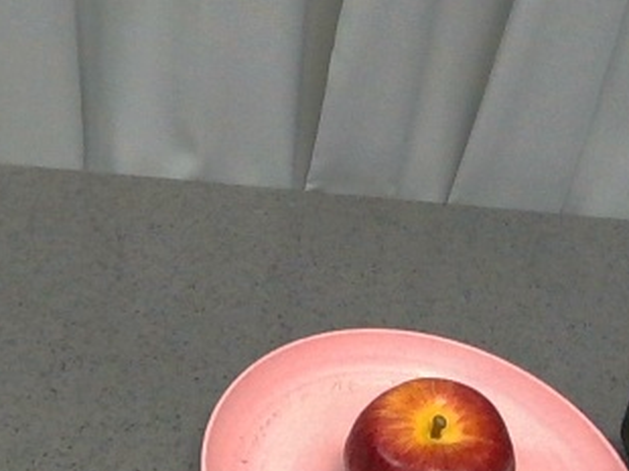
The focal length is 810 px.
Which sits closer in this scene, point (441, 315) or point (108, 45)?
point (441, 315)

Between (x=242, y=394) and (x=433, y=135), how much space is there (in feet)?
1.111

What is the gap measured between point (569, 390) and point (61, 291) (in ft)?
1.169

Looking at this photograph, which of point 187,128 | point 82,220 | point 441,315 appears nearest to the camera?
point 441,315

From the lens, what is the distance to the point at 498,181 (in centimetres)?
73.9

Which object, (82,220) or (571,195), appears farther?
(571,195)

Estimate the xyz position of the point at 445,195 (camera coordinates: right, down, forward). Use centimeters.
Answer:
(11.6, -3.5, 75.4)

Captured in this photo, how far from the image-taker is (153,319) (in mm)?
560

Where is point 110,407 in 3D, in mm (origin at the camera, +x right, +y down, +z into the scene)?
(-124, 105, 481)

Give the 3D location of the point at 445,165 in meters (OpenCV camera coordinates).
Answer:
(0.113, -0.061, 0.737)

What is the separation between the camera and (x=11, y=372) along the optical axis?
1.624 ft

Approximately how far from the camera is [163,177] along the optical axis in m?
0.736

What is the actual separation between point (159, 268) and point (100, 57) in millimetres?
199

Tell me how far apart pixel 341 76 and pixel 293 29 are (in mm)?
54

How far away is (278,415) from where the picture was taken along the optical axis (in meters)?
0.479

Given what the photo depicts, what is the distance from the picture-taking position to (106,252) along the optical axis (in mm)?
622

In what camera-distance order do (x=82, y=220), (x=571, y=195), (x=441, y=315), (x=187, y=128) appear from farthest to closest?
(x=571, y=195), (x=187, y=128), (x=82, y=220), (x=441, y=315)

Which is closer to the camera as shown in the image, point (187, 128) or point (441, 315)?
point (441, 315)

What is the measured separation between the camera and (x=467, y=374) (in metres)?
0.520

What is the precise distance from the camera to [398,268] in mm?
653

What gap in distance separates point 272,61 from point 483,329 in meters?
0.269

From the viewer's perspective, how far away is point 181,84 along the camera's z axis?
0.684 metres

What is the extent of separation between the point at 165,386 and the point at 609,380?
29.8 cm
